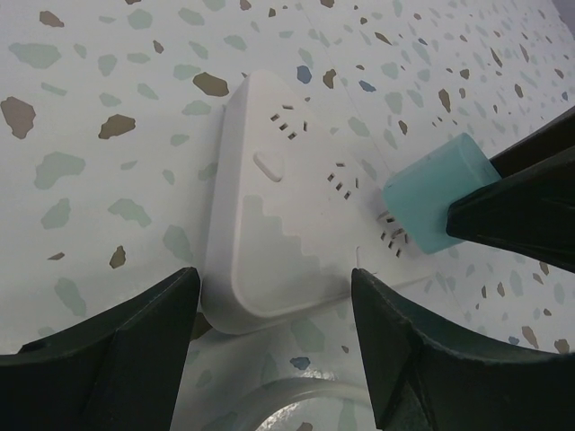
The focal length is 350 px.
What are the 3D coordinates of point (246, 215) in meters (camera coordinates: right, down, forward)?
(-0.019, -0.001, 0.141)

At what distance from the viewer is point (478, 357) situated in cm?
5.6

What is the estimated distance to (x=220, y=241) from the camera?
0.453 ft

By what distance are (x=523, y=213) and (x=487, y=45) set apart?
1.147 feet

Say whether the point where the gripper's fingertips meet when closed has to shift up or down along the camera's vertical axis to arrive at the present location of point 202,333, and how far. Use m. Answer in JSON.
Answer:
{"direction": "down", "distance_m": 0.029}

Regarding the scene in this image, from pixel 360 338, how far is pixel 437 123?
0.232 m

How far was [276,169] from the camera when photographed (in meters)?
0.159

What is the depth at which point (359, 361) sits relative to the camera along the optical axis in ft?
0.640

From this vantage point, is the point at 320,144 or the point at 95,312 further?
the point at 320,144

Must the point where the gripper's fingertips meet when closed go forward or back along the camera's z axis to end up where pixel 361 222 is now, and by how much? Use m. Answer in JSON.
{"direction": "forward", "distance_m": 0.030}

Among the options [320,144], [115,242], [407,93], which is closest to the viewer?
[115,242]

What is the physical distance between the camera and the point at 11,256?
5.50 inches

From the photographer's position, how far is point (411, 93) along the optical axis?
29.6 centimetres

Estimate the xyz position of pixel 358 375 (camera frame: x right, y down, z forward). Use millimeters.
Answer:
(36, 87, 192)

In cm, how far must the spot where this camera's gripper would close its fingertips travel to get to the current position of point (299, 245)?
1.7

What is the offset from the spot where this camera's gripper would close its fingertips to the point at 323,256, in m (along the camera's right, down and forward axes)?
(0.022, -0.008, 0.006)

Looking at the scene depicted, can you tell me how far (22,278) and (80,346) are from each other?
3.72 inches

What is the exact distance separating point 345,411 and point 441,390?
13.8 centimetres

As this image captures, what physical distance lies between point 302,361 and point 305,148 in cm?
10.9

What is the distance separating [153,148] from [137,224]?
42 mm

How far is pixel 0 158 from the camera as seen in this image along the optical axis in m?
0.149

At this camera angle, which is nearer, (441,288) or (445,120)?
(441,288)

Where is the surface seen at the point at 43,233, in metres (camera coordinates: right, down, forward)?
(-0.106, 0.006, 0.147)

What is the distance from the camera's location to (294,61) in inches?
9.66

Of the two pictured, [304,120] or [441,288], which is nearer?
[304,120]

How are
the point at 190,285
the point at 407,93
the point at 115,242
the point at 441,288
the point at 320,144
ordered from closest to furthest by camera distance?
the point at 190,285 → the point at 115,242 → the point at 320,144 → the point at 441,288 → the point at 407,93

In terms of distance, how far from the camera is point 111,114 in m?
0.176
